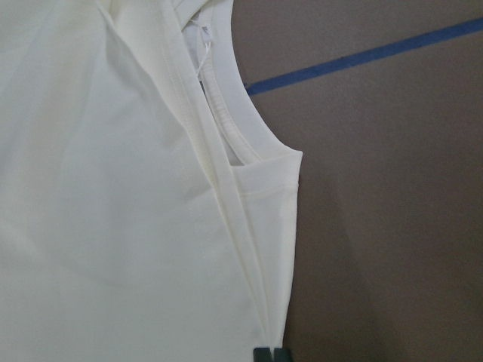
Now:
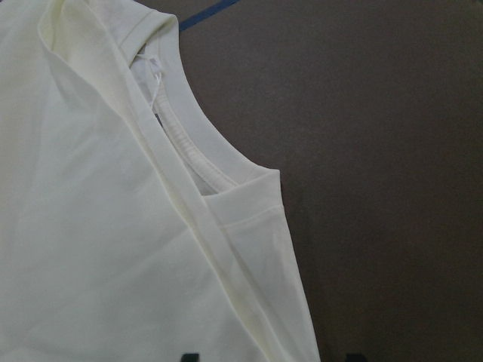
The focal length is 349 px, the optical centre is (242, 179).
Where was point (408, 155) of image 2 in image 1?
out of view
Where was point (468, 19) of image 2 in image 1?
out of view
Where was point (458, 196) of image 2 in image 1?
out of view
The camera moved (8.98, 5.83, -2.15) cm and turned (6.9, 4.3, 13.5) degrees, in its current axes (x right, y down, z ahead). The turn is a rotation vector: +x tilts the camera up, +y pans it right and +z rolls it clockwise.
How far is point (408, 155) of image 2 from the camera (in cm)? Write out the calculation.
In image 1: out of view, so can't triangulate
Depth ~ 19.4 cm
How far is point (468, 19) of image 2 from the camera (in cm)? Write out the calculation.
In image 1: out of view, so can't triangulate
Depth ~ 22.5 cm
